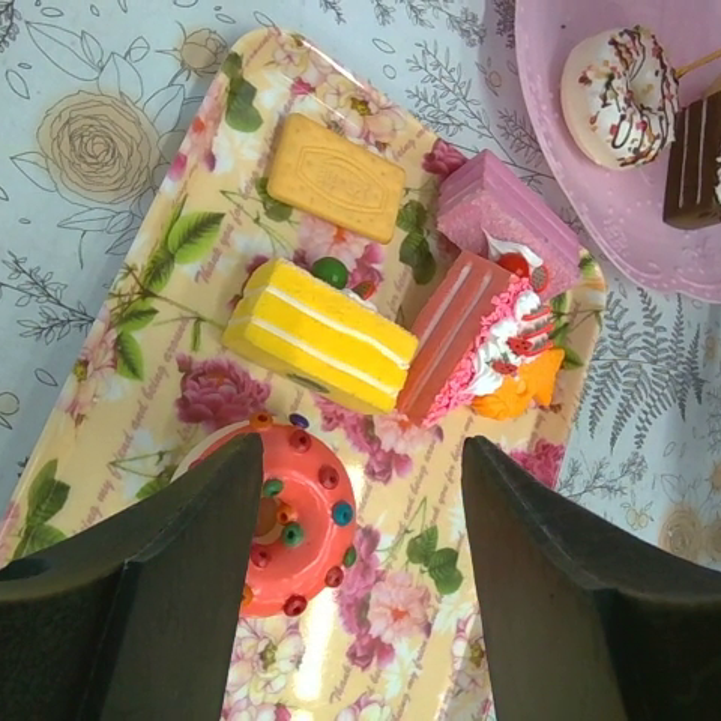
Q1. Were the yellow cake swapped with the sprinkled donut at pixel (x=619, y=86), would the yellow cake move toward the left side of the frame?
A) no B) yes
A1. A) no

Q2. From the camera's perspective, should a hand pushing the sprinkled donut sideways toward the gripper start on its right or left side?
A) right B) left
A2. A) right

